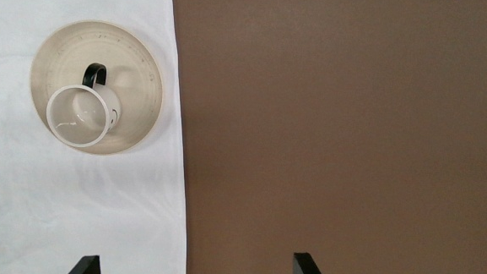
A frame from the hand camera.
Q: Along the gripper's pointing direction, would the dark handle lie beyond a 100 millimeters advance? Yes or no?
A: yes
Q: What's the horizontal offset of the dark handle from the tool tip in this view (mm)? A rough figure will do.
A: left: 175 millimeters
